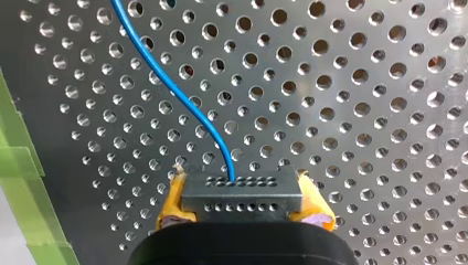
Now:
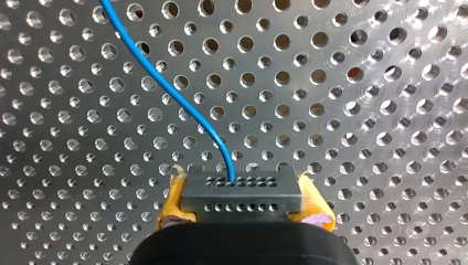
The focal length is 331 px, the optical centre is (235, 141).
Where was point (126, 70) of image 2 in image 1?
[239, 112]
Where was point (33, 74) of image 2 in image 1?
[152, 125]
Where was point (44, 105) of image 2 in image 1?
[162, 152]
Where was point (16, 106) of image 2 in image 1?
[135, 156]
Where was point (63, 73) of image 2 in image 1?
[180, 122]
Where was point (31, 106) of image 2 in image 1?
[150, 154]
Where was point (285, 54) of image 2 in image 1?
[400, 81]
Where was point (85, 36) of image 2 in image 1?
[202, 87]
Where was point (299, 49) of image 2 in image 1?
[415, 74]
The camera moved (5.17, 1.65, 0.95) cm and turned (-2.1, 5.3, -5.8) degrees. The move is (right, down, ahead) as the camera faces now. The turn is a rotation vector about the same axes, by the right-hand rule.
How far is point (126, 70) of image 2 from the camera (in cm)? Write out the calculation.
Match in image 1: (239, 112)
Lens distortion: small
With the camera's turn undone = (239, 112) rotated by (2.1, -5.3, 5.8) degrees = (212, 99)
Shift in x = 212 - 126 = 86 px
Pixels from centre = 212 - 235 = -23 px
Depth = (focal length × move right - pixels from centre × move ahead) / shift = (331 × 5.17 - (-23) × 0.95) / 86 = (1711.27 - (-21.85)) / 86 = 1733.12 / 86 = 20.2 cm
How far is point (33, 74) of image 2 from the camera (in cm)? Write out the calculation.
Match in image 1: (152, 125)
Lens distortion: small
With the camera's turn undone = (152, 125) rotated by (2.1, -5.3, 5.8) degrees = (121, 102)
Shift in x = 121 - 33 = 88 px
Pixels from centre = 121 - 235 = -114 px
Depth = (focal length × move right - pixels from centre × move ahead) / shift = (331 × 5.17 - (-114) × 0.95) / 88 = (1711.27 - (-108.3)) / 88 = 1819.57 / 88 = 20.7 cm
